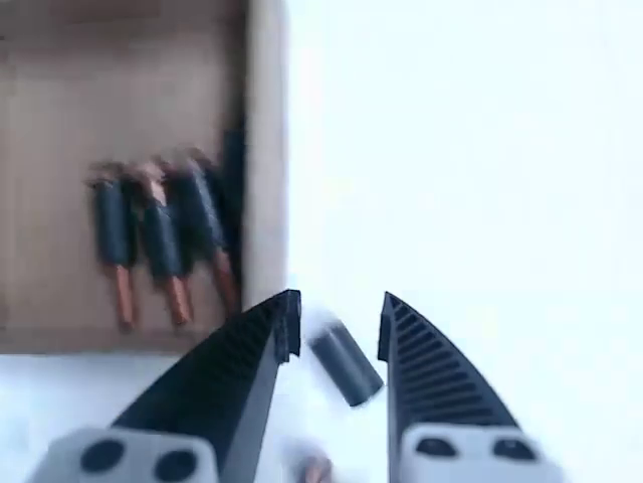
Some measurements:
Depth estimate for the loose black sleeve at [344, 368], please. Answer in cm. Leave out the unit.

18.8

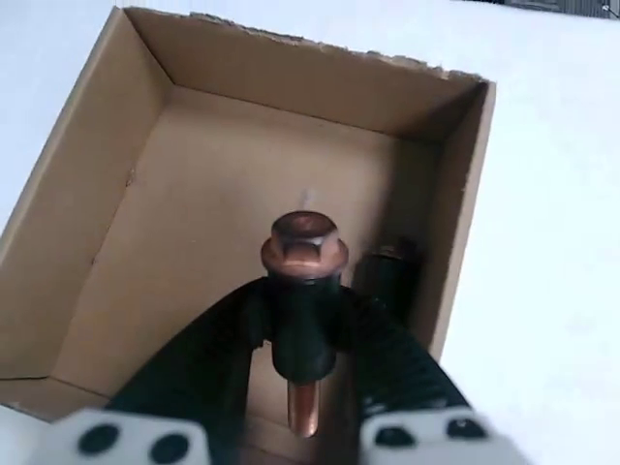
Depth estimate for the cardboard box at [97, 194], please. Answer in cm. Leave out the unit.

19.4

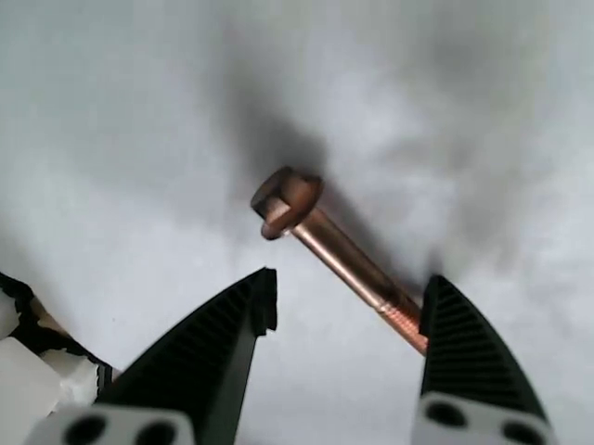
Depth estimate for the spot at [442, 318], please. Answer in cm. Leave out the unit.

10.9

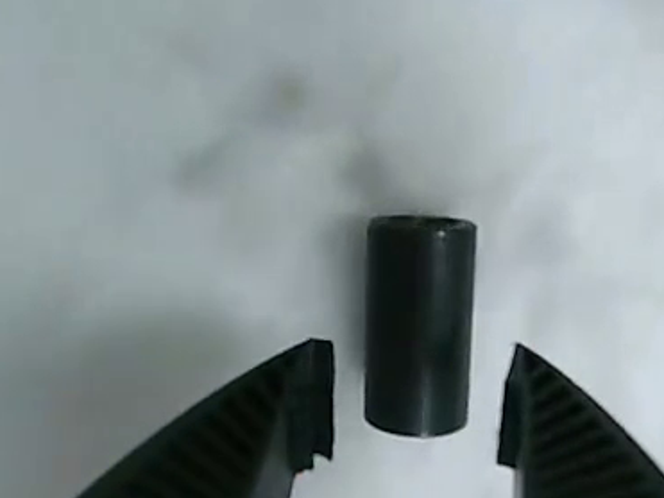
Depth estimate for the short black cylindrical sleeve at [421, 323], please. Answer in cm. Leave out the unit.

12.5

